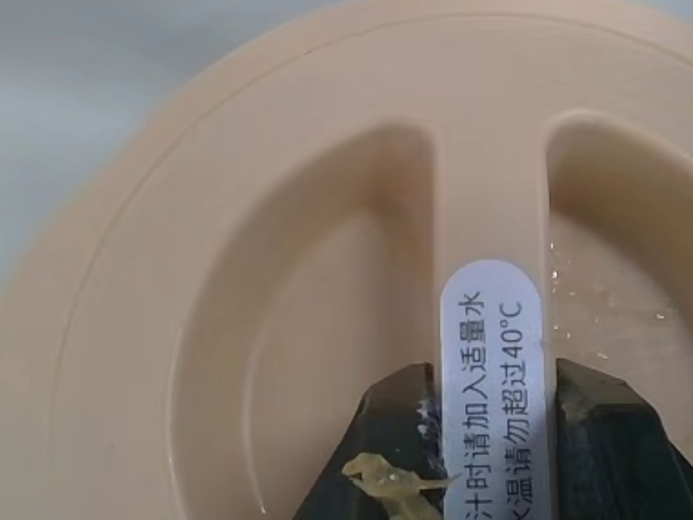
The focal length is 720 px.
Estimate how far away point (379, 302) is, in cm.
11.8
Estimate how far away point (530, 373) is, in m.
0.09
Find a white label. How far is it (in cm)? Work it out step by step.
Location: (495, 444)
Endpoints: (442, 428), (545, 423)
Span in pixels = sqrt((545 - 442)^2 + (428 - 423)^2) = 103 px
Actual span ≈ 1.3 cm
Depth = focal length * actual span / span in pixels = 720 * 1.3 / 103 = 9.1 cm
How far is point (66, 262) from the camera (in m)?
0.11
